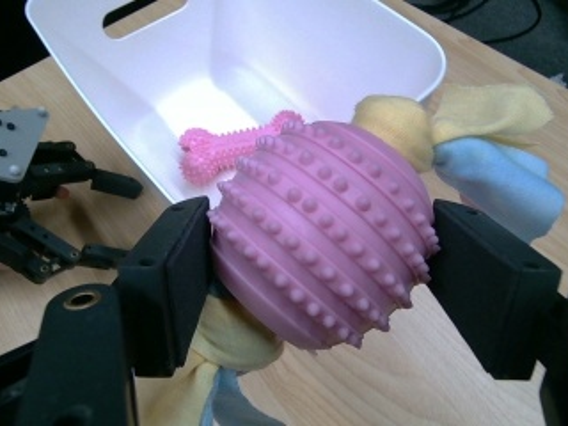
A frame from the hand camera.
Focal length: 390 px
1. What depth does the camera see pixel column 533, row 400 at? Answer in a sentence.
In camera coordinates, pixel column 533, row 400 has a depth of 10.2 inches.
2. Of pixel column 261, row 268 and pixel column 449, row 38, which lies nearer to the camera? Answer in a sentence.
Between pixel column 261, row 268 and pixel column 449, row 38, the one more in the foreground is pixel column 261, row 268.
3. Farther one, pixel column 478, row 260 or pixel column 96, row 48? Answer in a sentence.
Of pixel column 478, row 260 and pixel column 96, row 48, the one sitting further away is pixel column 96, row 48.
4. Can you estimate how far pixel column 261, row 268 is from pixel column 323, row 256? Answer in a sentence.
The real-world distance between pixel column 323, row 256 and pixel column 261, row 268 is approximately 0.5 inches.
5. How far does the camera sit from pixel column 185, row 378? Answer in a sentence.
Pixel column 185, row 378 appears at a camera distance of 3.5 inches.
